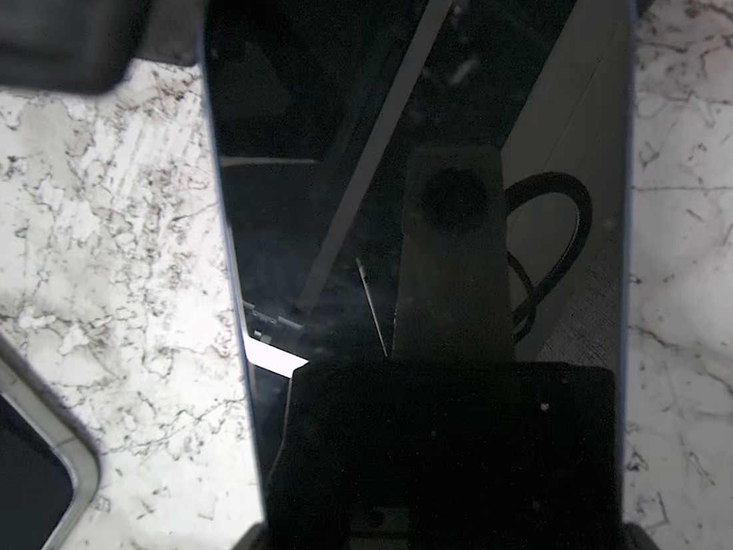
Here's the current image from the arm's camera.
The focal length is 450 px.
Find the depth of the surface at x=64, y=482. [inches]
6.4
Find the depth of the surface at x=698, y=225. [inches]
4.0
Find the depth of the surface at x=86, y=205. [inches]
6.6
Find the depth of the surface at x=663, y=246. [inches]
4.1
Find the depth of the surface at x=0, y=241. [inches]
7.1
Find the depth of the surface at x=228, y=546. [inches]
5.9
